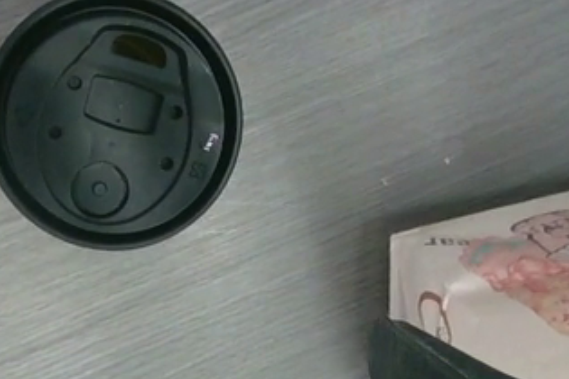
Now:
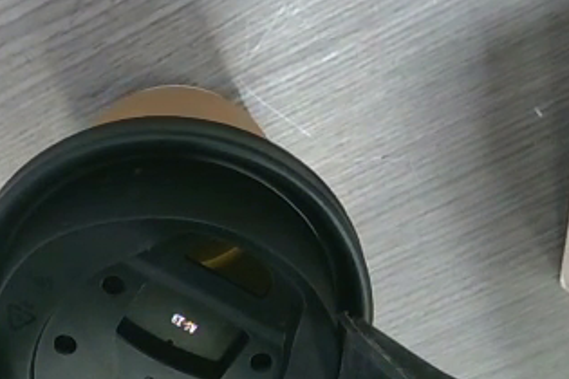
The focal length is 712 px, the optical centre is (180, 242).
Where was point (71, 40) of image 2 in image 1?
hidden
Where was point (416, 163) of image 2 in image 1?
[305, 209]
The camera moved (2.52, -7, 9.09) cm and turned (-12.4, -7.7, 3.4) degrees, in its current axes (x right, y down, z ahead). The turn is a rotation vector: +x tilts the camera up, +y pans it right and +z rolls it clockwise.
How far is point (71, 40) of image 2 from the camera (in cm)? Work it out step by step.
Match in image 1: hidden, so can't triangulate
Estimated depth ≈ 21.8 cm
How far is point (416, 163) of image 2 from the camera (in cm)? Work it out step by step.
Match in image 1: (305, 209)
Lens distortion: small
Corrected for the turn = (305, 209) rotated by (12.4, 7.7, -3.4) degrees = (406, 35)
Shift in y = 35 - 163 = -128 px
Pixels from centre = 35 - 242 = -207 px
Depth = (focal length · move down - pixels from centre · move ahead) / shift = (712 · (-7) - (-207) · 9.09) / (-128) = (-4984 - (-1881.63)) / (-128) = -3102.37 / (-128) = 24.2 cm
